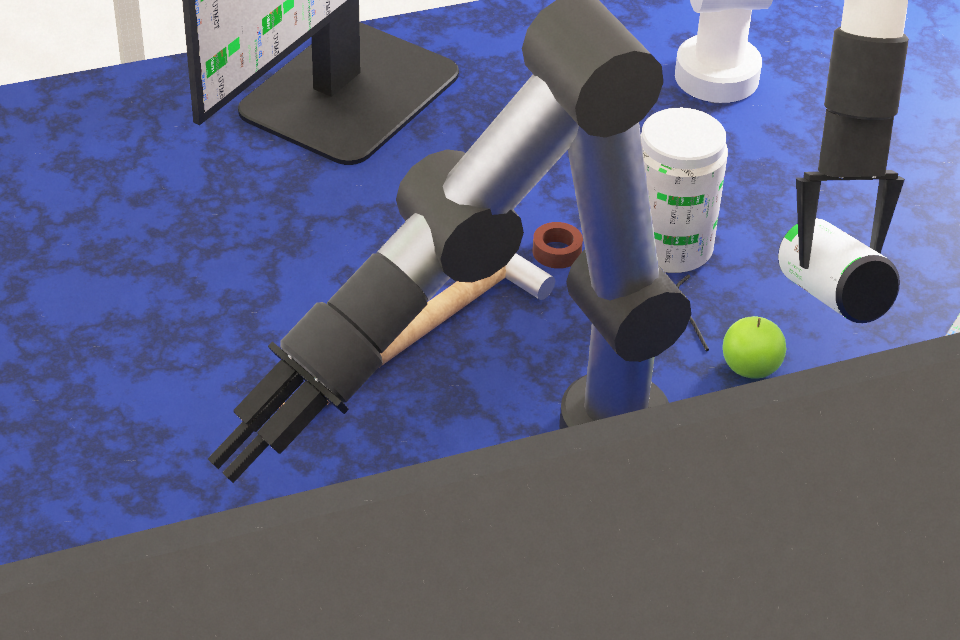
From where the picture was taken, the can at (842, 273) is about one hundred seventy-five centimetres away.
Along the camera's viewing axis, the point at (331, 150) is two hundred eight centimetres out.
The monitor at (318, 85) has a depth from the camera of two hundred fourteen centimetres.
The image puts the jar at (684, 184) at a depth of one hundred eighty-eight centimetres.
